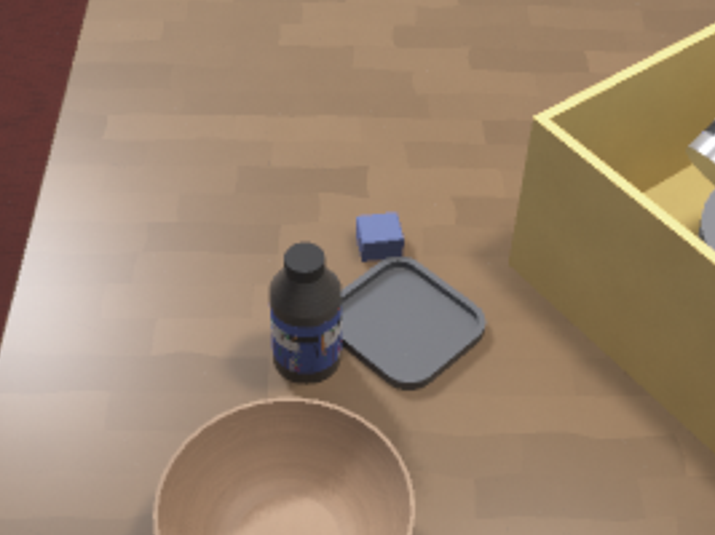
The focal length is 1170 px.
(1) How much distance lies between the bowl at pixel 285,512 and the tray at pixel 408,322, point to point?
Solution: 20.3 centimeters
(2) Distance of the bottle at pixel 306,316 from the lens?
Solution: 87.0 centimeters
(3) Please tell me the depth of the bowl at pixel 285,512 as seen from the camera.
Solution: 85.2 centimeters
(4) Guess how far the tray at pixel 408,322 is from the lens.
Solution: 97.3 centimeters
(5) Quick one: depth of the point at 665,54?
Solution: 95.0 centimeters
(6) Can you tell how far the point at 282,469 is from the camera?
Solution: 86.8 centimeters
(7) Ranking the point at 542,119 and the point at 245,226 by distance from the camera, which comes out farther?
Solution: the point at 245,226
